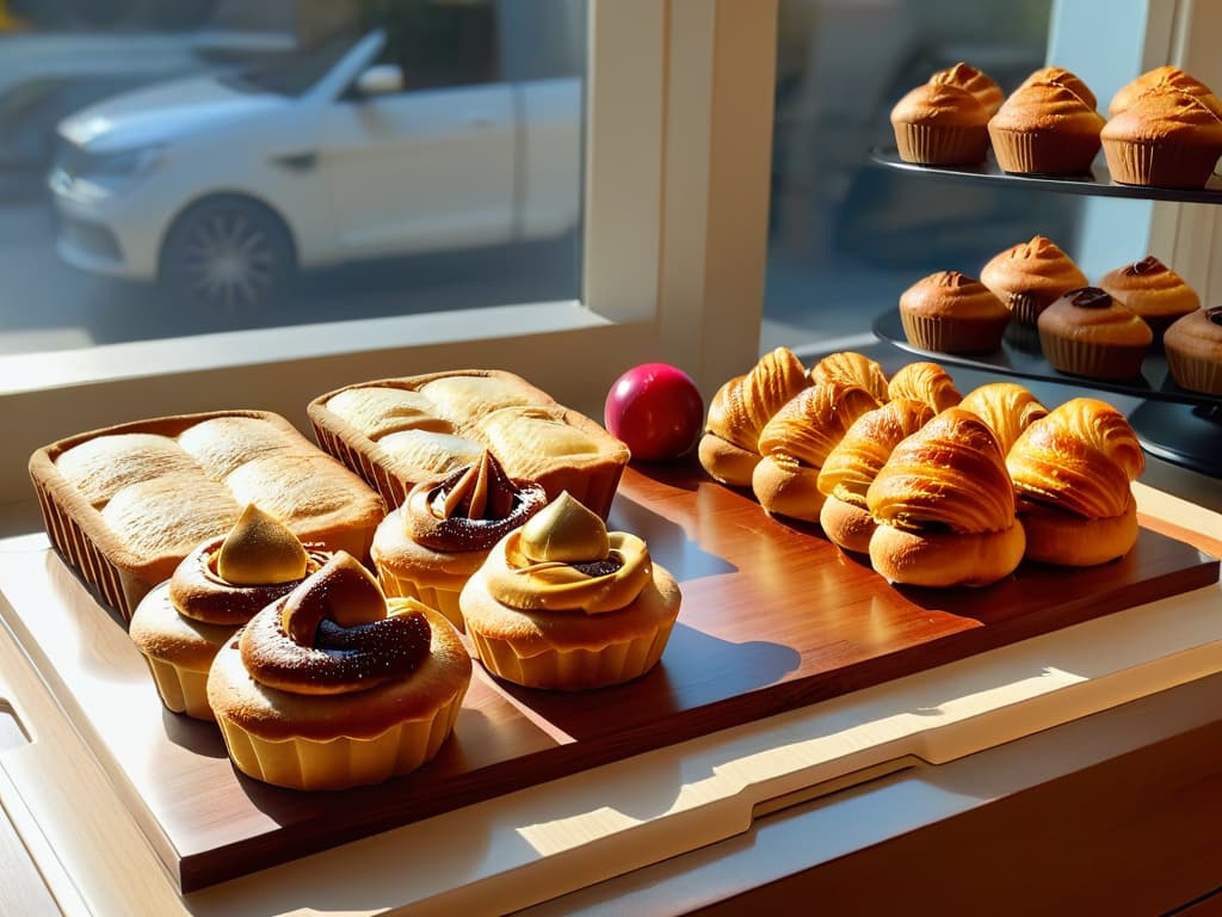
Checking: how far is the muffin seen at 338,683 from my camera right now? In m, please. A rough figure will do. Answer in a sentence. The z-distance from the camera to the muffin seen at 338,683 is 0.64 meters.
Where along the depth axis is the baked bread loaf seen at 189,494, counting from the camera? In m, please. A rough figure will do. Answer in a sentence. The camera is separated from the baked bread loaf seen at 189,494 by 0.78 meters.
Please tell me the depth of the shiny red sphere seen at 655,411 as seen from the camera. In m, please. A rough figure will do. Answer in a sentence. The distance between the lens and the shiny red sphere seen at 655,411 is 0.91 meters.
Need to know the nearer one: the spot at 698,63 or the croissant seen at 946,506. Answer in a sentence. Of the croissant seen at 946,506 and the spot at 698,63, the one nearer the lens is the croissant seen at 946,506.
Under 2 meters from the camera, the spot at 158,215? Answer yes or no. Yes
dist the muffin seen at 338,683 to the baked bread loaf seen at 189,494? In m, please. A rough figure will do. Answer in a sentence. A string stretched from the muffin seen at 338,683 to the baked bread loaf seen at 189,494 would measure 0.17 meters.
